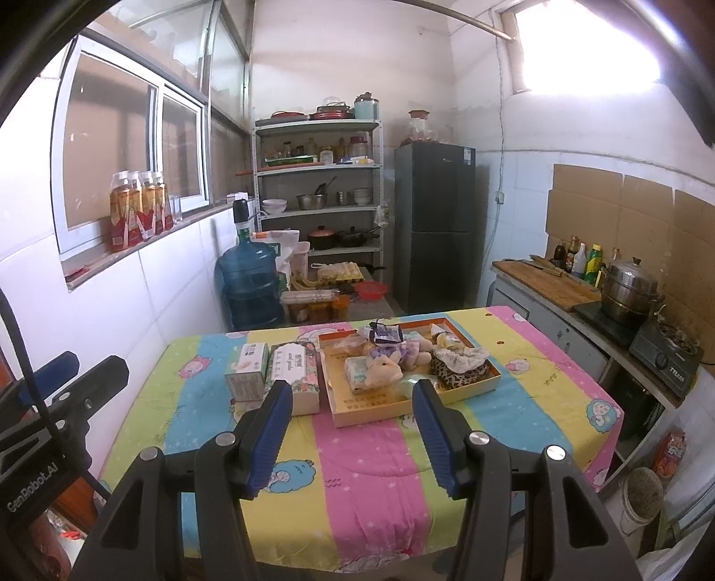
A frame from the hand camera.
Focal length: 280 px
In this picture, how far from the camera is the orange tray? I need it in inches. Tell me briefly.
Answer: The camera depth at the orange tray is 16.6 in.
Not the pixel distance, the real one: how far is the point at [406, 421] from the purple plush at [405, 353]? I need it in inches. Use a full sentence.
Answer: The distance from the point at [406, 421] to the purple plush at [405, 353] is 4.9 in.
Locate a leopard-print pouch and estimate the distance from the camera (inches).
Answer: [456, 369], 17.9 in
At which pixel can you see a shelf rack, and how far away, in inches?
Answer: [320, 211], 80.8 in
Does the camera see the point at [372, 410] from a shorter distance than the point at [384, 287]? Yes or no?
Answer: Yes
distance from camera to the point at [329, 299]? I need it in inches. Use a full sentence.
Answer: Along the camera's viewing axis, the point at [329, 299] is 49.3 in out.
